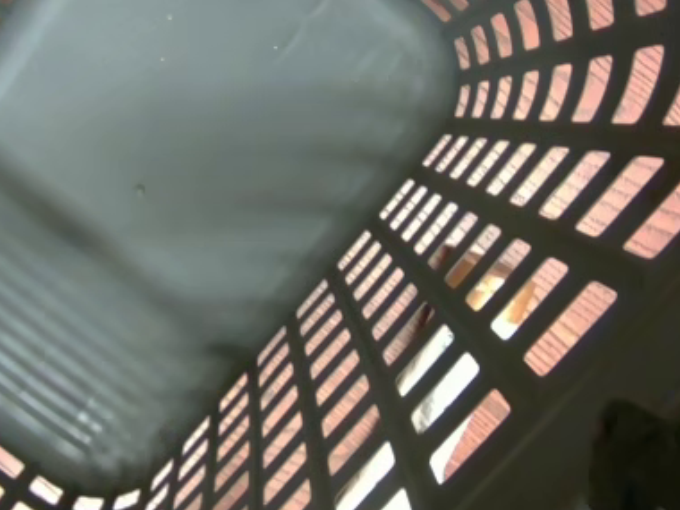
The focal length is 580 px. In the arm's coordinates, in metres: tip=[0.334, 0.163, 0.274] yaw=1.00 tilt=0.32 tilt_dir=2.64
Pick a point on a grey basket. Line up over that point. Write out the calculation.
Grey basket: pixel (609, 217)
Going straight down, the gripper lands at: (283, 223)
Gap right in the picture ≈ 0.091 m
Gap up in the picture ≈ 0.029 m
Picture right, in the arm's axes = (cos(yaw), sin(yaw)) = (cos(1.00), sin(1.00)) = (0.540, 0.841)
Picture up, in the arm's axes = (-sin(yaw), cos(yaw)) = (-0.841, 0.540)
Move = gap right × picture right + gap up × picture up = 0.091 × (0.540, 0.841) + 0.029 × (-0.841, 0.540) = (0.025, 0.092) m
Target = tip + move = (0.334, 0.163) + (0.025, 0.092) = (0.359, 0.255) m
Distance to move = √(0.025² + 0.092²) = 0.095 m
Already lined up (within 0.02 m)? 0.095 ≥ 0.02, so no
